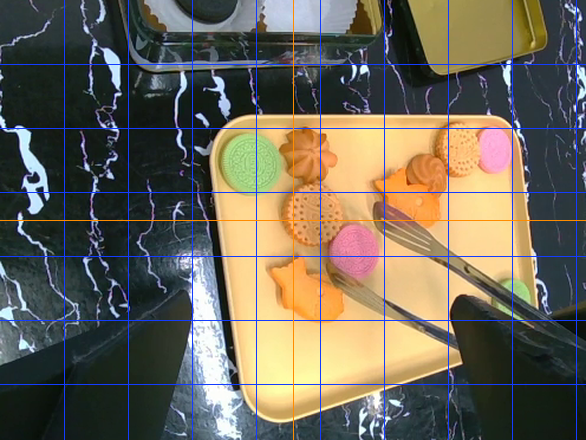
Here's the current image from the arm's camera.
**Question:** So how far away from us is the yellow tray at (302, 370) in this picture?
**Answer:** 34.3 centimetres

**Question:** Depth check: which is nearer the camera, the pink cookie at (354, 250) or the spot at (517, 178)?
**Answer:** the pink cookie at (354, 250)

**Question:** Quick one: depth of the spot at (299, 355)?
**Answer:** 34.3 centimetres

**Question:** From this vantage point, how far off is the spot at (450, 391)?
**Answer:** 40.4 centimetres

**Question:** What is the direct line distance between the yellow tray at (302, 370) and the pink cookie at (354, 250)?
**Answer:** 10.1 centimetres

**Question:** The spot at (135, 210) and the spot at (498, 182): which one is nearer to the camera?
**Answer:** the spot at (135, 210)

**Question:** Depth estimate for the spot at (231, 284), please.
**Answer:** 32.6 centimetres

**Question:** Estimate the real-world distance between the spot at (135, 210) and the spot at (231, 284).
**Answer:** 8.0 centimetres

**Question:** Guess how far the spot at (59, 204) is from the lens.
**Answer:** 29.2 centimetres

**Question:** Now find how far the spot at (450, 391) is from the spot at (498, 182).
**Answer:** 20.5 centimetres

